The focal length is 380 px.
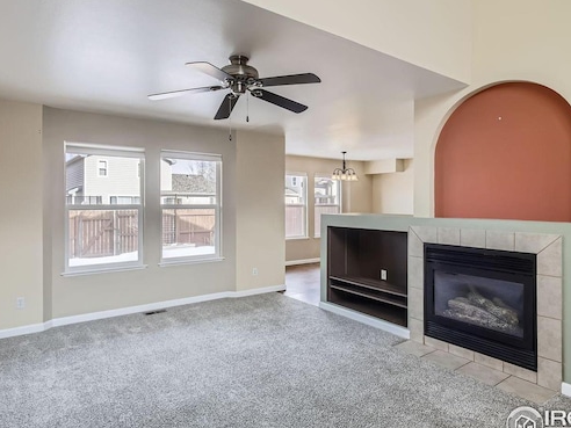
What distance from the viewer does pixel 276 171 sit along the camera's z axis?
613cm

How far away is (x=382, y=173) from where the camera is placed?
390 inches

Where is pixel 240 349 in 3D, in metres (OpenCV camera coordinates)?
(-0.43, 1.29, 3.61)

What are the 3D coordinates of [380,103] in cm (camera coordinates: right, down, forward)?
(105, -122, 427)

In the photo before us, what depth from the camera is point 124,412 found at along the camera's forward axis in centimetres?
248

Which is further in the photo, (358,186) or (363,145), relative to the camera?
(358,186)

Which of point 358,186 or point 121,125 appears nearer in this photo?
point 121,125

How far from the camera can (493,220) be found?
3245 millimetres

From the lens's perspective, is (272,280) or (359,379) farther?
(272,280)

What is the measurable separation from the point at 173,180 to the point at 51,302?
210cm

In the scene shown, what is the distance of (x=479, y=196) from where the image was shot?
3.61m

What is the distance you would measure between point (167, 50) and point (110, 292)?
3.23m

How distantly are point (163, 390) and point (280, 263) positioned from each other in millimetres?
3556

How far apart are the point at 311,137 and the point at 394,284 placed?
2.88m

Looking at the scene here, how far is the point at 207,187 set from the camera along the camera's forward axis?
5.64 metres

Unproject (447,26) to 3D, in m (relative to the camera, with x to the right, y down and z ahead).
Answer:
(1.36, -1.58, 3.27)

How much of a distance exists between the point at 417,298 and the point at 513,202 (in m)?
1.26

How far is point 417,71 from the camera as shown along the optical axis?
125 inches

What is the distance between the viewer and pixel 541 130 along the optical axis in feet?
10.4

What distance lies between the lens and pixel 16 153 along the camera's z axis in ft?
13.1

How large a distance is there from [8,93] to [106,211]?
1.63m

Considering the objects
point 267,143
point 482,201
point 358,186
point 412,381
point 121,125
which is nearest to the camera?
point 412,381

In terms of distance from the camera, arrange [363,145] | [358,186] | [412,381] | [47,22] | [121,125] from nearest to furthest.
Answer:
[47,22], [412,381], [121,125], [363,145], [358,186]
